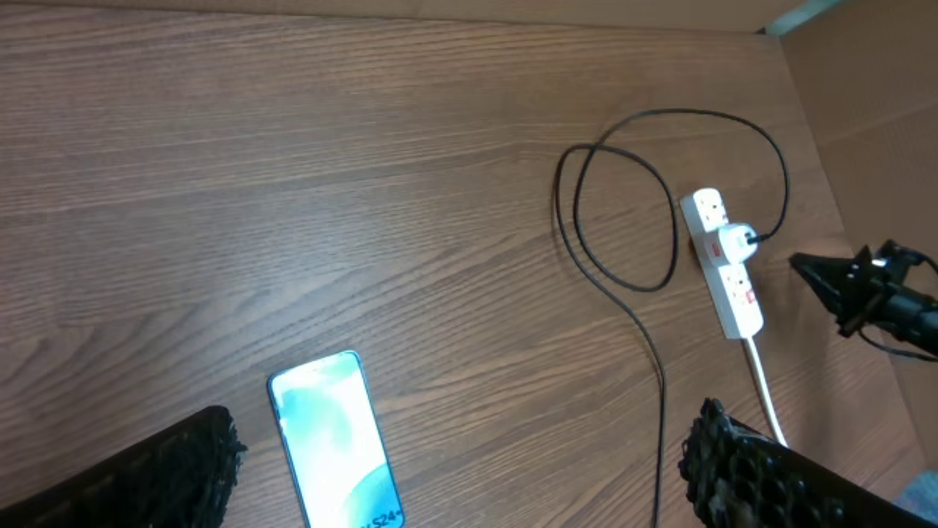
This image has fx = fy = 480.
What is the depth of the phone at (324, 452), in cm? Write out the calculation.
True size ≈ 7.5 cm
Endpoints: (289, 463), (380, 436)
Size in pixels = √((380 - 289)² + (463 - 436)²) = 95 px
Depth = focal length · true size / size in pixels = 480 · 7.5 / 95 = 37.9 cm
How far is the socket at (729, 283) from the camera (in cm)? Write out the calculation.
True size ≈ 20.7 cm
Endpoints: (697, 190), (747, 336)
Size in pixels = √((747 - 697)² + (336 - 190)²) = 154 px
Depth = focal length · true size / size in pixels = 480 · 20.7 / 154 = 64.5 cm
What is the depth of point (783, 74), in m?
0.869
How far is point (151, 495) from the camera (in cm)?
7.1
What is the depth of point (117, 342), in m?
0.348
